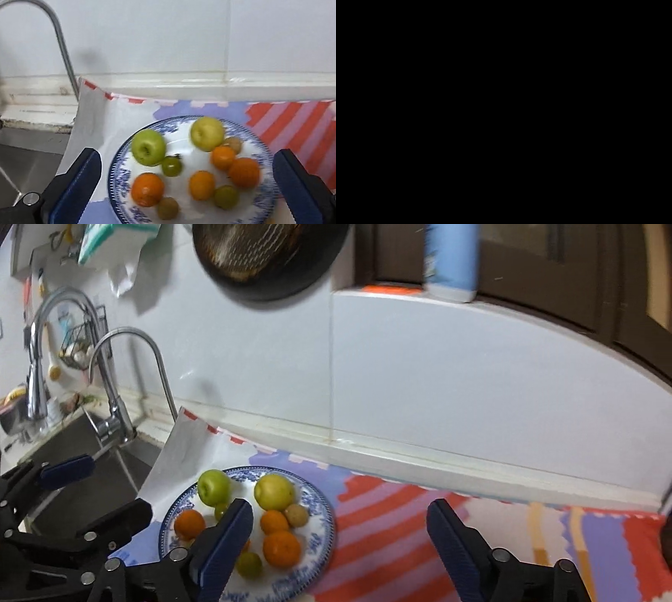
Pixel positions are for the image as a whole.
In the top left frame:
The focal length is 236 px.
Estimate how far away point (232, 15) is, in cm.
33.8
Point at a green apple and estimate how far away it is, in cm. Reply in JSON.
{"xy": [148, 146], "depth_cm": 28.6}
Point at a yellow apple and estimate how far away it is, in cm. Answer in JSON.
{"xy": [207, 132], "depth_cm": 30.4}
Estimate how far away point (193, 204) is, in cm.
25.5
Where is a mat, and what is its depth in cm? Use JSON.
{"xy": [315, 144], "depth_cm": 32.3}
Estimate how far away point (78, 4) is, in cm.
33.1
